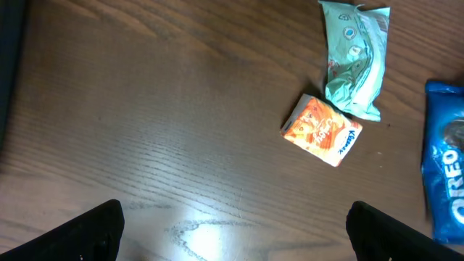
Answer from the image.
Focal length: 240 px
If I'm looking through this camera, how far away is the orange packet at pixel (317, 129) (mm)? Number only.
247
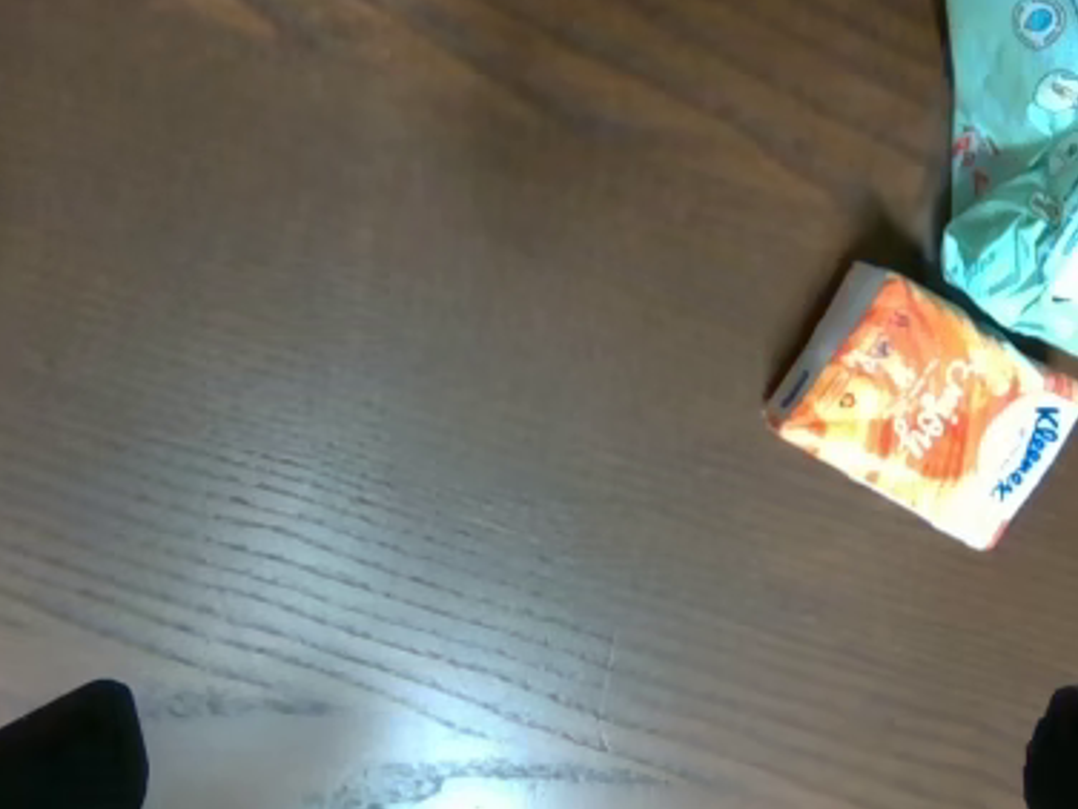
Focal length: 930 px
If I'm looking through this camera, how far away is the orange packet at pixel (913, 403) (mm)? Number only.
248
